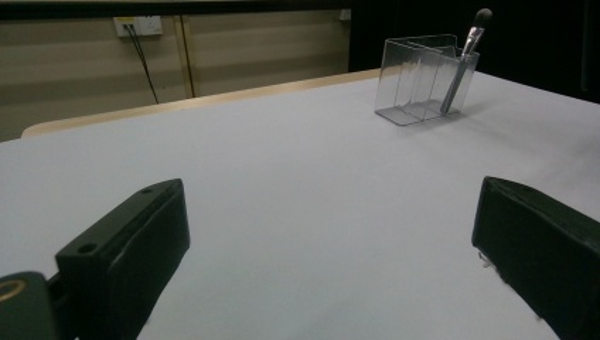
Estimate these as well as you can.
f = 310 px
What's the distance from my viewpoint to the surface at 338,72? Answer: Approximately 1.954 m.
How far into the scene is the surface at 418,162, counting from the camera? Answer: Approximately 0.338 m.
The surface at 37,174 is how far from the surface at 338,72? Answer: Approximately 1.841 m.
